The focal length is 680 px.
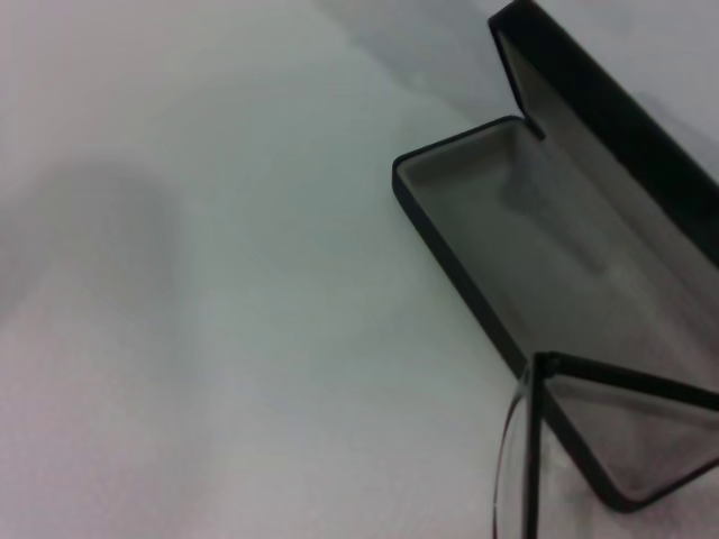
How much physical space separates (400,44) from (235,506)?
0.719ft

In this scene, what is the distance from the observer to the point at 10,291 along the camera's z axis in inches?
9.84

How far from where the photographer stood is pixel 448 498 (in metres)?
0.22

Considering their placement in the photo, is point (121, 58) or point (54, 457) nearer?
point (54, 457)

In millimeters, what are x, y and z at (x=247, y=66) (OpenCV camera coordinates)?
(-55, -93, 313)

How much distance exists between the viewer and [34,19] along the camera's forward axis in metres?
0.32

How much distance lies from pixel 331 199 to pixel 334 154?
2.4 cm

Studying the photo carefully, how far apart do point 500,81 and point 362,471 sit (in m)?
0.19

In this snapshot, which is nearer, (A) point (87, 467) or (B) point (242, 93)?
(A) point (87, 467)

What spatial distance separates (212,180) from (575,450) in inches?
6.78

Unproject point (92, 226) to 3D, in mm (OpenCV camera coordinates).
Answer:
(-106, -17, 265)

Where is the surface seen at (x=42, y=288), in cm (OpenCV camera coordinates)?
(-11.9, 0.6, 25.1)

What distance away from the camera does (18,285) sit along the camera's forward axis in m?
0.25

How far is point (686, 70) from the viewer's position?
0.33 metres

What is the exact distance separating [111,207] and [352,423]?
0.13 m

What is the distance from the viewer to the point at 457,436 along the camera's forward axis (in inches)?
9.00

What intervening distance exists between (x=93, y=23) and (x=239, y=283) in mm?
161

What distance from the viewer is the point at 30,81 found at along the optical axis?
0.30 m

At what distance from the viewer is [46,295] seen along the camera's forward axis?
250mm

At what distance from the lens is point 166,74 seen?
12.11 inches
